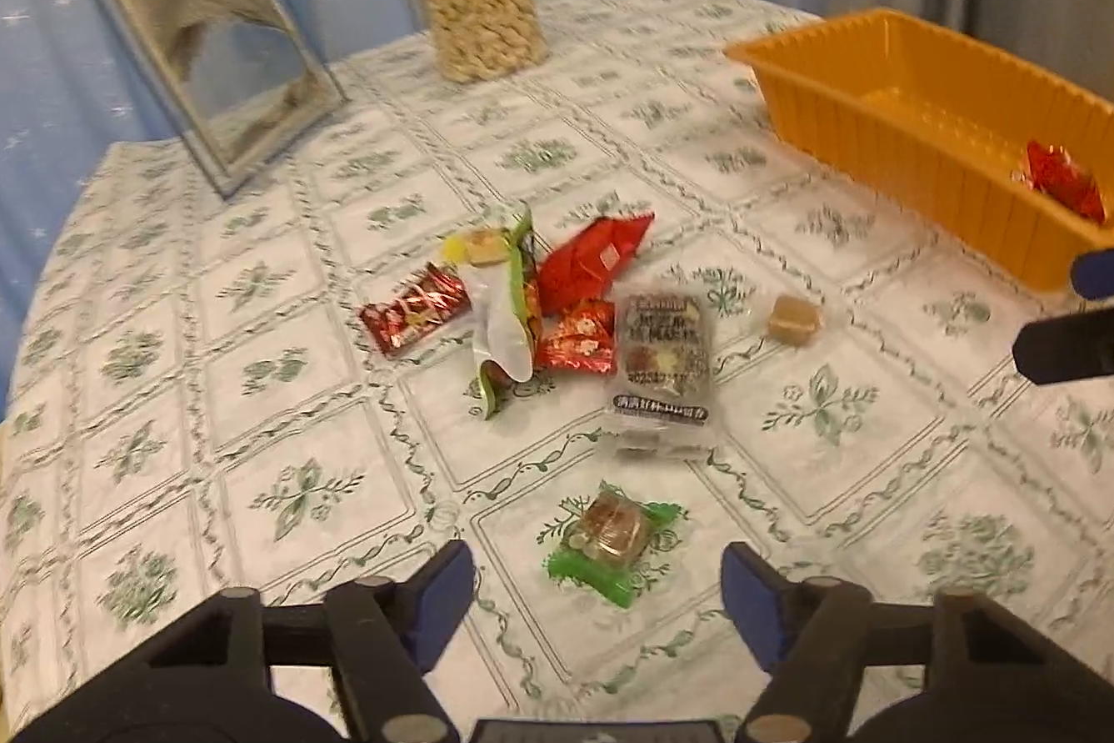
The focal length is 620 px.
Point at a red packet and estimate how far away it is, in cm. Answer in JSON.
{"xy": [1055, 173], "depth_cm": 28.6}
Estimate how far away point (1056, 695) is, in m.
0.055
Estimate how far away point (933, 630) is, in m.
0.077
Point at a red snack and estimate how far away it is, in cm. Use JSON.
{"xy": [578, 271], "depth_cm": 27.3}
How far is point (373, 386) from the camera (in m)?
0.274
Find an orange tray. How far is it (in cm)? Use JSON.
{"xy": [916, 109], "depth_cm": 40.4}
